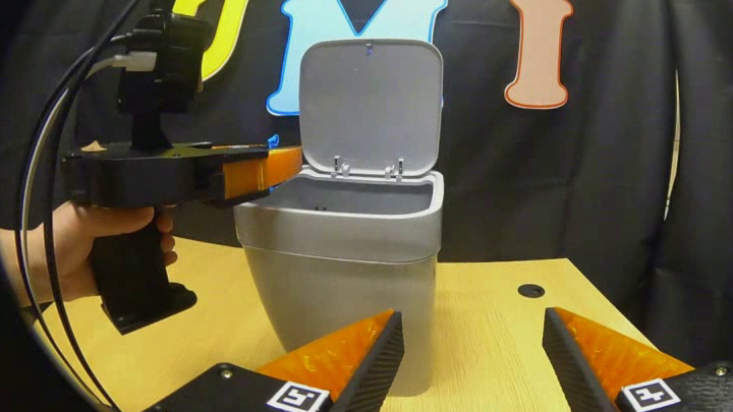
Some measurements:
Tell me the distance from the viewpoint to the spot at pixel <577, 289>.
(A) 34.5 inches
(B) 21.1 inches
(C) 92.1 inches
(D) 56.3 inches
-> B
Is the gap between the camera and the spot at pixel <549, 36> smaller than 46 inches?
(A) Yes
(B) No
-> A
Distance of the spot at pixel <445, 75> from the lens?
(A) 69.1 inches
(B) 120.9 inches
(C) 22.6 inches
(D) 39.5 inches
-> C
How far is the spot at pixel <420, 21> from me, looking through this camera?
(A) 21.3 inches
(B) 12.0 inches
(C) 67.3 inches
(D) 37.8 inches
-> A
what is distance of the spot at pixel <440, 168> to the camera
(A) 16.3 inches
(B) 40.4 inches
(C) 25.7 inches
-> C
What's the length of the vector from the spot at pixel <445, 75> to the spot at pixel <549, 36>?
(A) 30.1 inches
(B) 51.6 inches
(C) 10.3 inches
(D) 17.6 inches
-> C
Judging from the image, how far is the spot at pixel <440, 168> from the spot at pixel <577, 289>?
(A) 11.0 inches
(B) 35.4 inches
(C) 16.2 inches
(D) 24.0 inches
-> C
